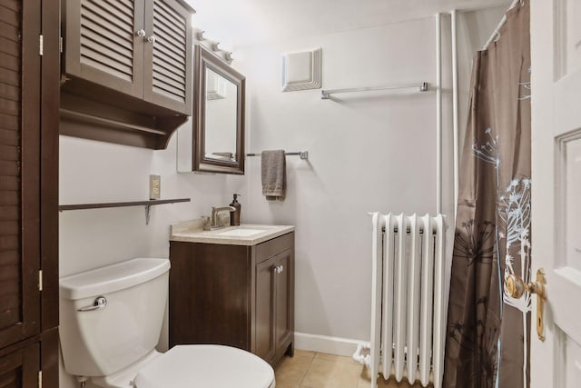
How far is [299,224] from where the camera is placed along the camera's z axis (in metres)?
2.40

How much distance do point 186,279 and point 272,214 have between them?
2.92 feet

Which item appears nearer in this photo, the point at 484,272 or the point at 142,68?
the point at 142,68

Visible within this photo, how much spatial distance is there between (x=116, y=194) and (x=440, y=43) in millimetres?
2118

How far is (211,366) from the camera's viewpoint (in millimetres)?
1262

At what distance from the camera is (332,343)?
2.31 m

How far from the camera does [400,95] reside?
219 centimetres

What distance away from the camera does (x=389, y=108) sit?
2211mm

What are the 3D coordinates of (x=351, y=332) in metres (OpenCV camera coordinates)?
(0.44, 0.98, 2.29)

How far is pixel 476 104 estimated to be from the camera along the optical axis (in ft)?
5.61

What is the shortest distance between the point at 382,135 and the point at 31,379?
210 centimetres

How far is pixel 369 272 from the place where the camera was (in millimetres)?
2250

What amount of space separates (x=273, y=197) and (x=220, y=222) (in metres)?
0.45

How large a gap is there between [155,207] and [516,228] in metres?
1.67

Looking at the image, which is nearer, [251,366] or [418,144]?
[251,366]

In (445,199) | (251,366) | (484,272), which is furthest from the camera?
(445,199)

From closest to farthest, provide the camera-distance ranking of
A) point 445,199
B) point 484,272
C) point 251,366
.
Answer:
point 251,366 < point 484,272 < point 445,199

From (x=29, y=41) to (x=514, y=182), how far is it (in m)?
1.64

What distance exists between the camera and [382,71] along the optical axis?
2227 mm

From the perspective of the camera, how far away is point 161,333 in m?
1.74

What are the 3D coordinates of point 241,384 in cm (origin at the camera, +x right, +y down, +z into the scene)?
(-18, 68, 114)

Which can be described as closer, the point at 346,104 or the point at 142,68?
the point at 142,68

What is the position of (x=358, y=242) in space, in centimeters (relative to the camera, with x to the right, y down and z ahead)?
(48, 34, 228)
